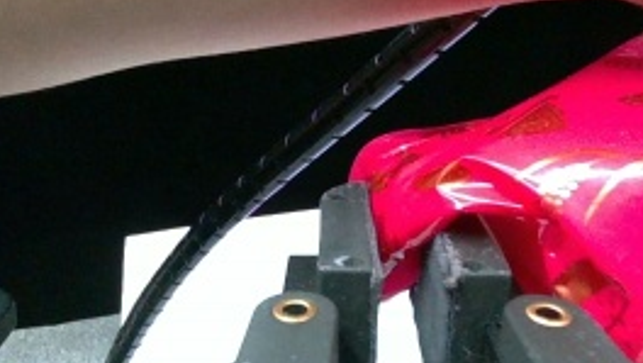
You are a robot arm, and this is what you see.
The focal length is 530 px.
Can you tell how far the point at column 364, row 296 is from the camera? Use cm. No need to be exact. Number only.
8
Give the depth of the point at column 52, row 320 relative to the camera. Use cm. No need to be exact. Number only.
113
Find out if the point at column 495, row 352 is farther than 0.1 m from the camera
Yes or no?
No
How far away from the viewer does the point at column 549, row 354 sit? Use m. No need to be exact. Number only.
0.06
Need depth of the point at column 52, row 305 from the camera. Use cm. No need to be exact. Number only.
109
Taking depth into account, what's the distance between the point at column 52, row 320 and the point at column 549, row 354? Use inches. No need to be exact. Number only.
49
